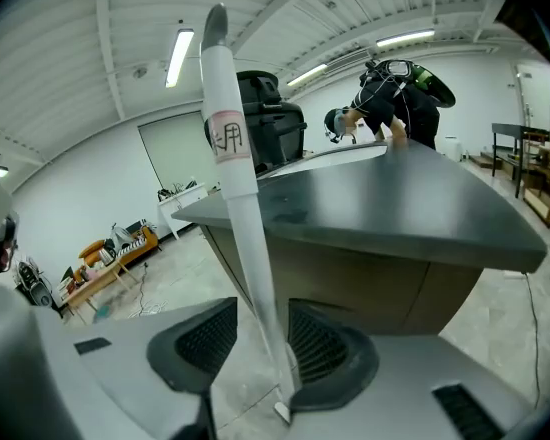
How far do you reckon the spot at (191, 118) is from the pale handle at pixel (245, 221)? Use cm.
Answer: About 403.4 centimeters
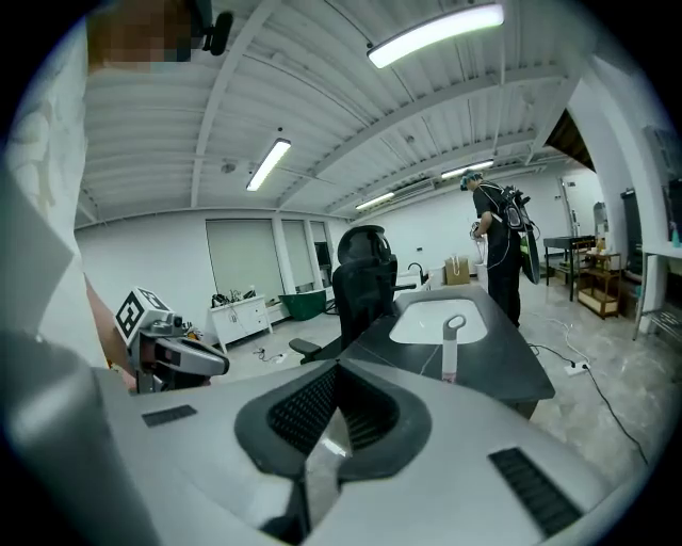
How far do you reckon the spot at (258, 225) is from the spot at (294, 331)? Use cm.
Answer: About 242.9 centimeters
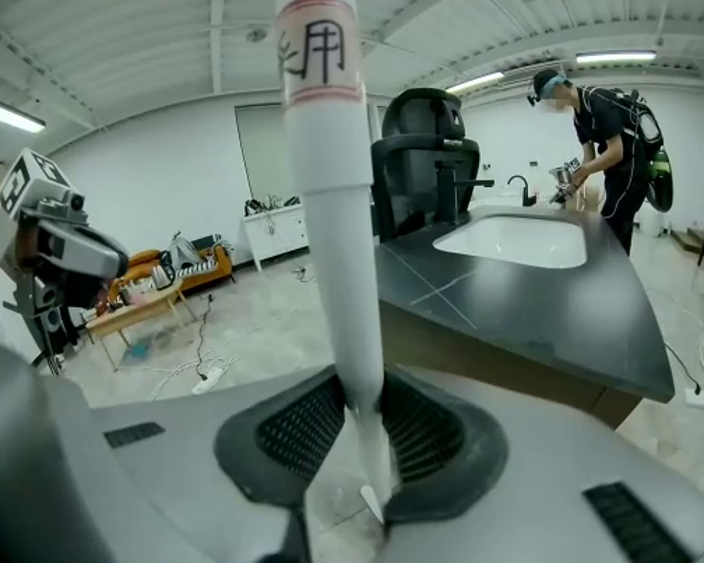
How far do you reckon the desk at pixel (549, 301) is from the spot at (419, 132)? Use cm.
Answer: About 57.9 centimeters
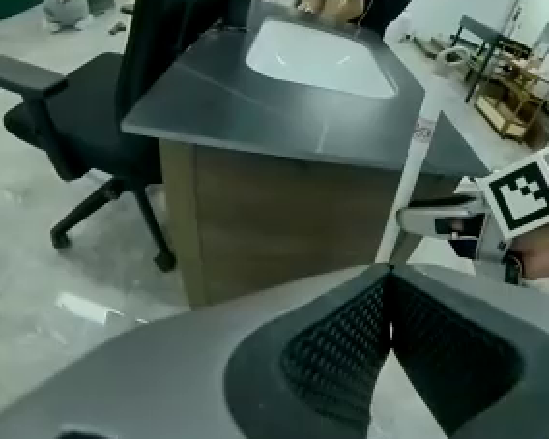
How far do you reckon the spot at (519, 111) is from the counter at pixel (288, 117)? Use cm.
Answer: About 277.1 centimeters
